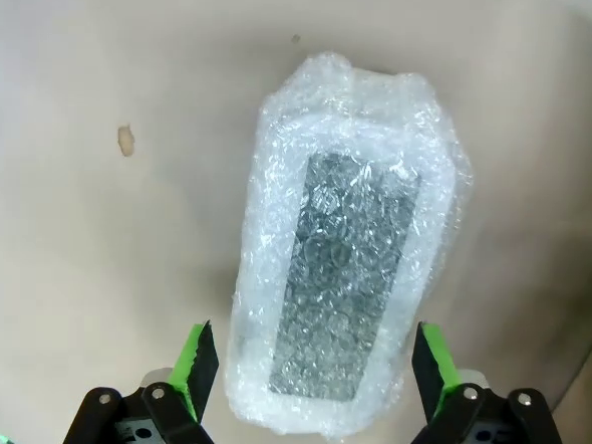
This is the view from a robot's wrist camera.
**If I'm looking through this camera, how far away is the spot at pixel 524,57?**
approx. 15.2 cm

**Can you measure the spot at pixel 550,269 to the spot at pixel 150,314?**
approx. 24.7 cm

**the spot at pixel 551,74 further than 30 cm from cam
Reply YES or NO.**
NO

**Say which is nearer to the lens: the spot at pixel 86,432 or the spot at pixel 219,272.**
the spot at pixel 86,432

**From where this photo was taken, how far away is the spot at pixel 150,314?**
approx. 20.1 cm

**Does the spot at pixel 319,26 fall at a range of less than 10 cm from the camera? Reply YES or NO.**
NO

**How much distance separates the camera from the spot at pixel 550,269?**
approx. 18.7 cm

